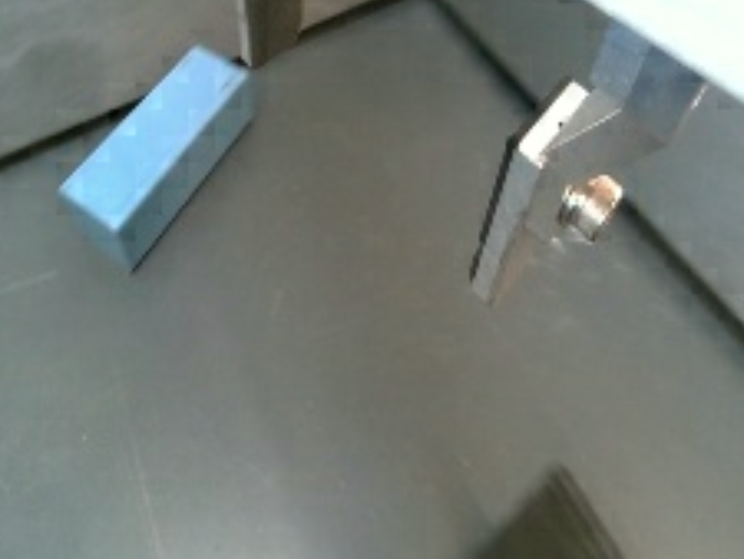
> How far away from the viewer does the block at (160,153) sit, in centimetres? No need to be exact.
26
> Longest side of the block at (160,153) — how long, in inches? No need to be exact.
4
